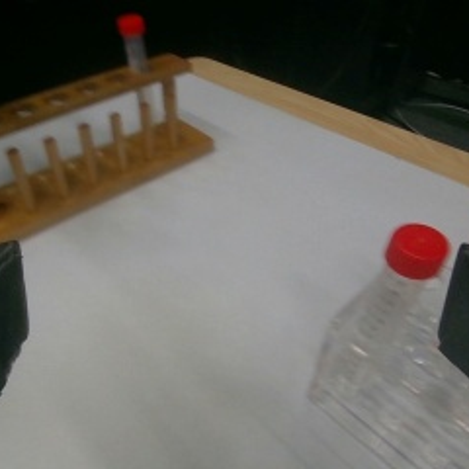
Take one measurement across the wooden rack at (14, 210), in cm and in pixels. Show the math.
True size ≈ 10.4 cm
Edge pixels: (52, 88), (91, 203)
Size in the image = √((91 − 52)² + (203 − 88)²) = 121 px
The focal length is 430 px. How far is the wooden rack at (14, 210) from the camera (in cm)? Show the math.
Distance = focal length × true size ÷ size in the image = 430 × 10.4 ÷ 121 = 37.0 cm
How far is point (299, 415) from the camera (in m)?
0.240
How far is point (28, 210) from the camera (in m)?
0.355
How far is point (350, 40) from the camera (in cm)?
140.1
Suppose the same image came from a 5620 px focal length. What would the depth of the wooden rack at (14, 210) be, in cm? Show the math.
Distance = focal length × true size ÷ size in the image = 5620 × 10.4 ÷ 121 = 483.0 cm
